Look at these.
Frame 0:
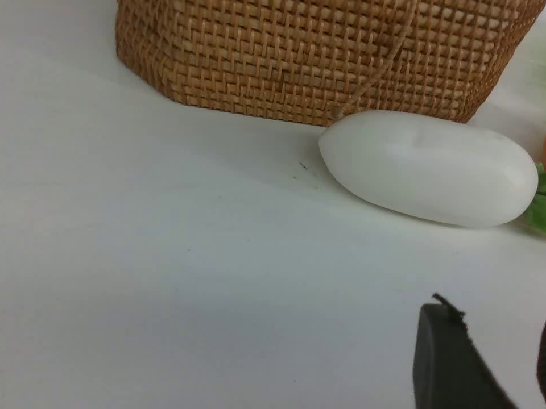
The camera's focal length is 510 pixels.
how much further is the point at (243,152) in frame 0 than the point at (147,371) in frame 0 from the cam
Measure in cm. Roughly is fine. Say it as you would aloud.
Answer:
Eleven centimetres
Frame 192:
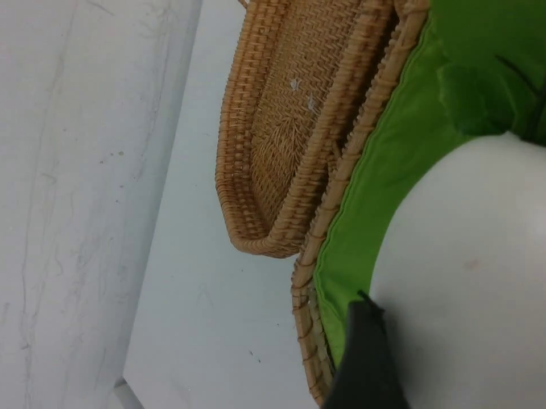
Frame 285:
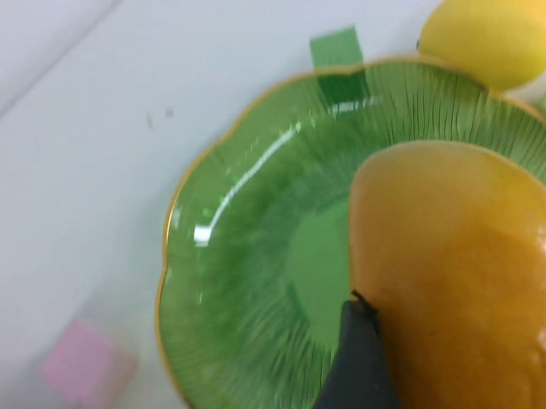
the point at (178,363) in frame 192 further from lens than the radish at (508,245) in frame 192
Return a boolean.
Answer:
True
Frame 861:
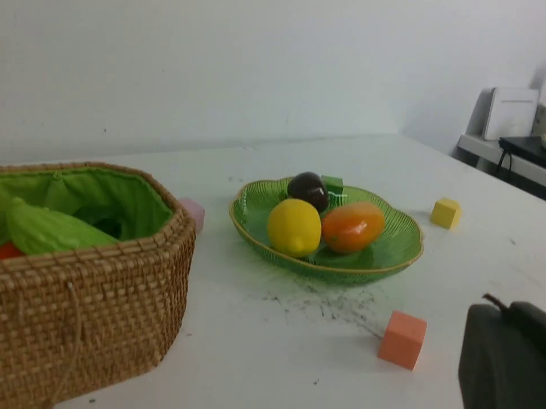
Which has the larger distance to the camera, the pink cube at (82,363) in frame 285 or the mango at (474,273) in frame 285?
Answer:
The pink cube
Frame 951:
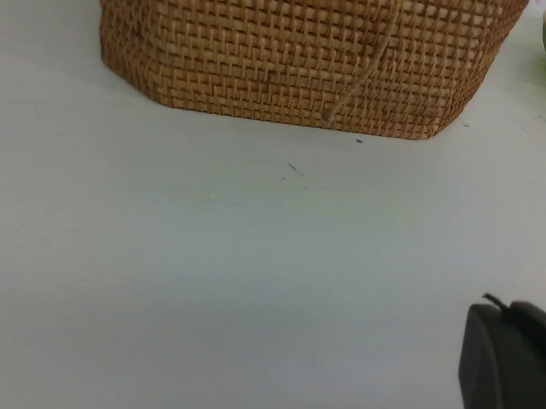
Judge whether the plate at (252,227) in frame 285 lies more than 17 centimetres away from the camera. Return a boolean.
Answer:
True
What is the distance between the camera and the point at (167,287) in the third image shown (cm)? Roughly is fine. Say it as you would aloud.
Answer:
Thirty centimetres
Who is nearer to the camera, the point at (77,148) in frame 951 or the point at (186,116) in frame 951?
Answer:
The point at (77,148) in frame 951
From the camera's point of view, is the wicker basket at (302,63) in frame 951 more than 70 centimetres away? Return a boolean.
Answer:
False
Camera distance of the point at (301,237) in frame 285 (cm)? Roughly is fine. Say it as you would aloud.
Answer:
Thirty-two centimetres
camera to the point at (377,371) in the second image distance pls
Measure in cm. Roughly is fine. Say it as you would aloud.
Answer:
Nine centimetres
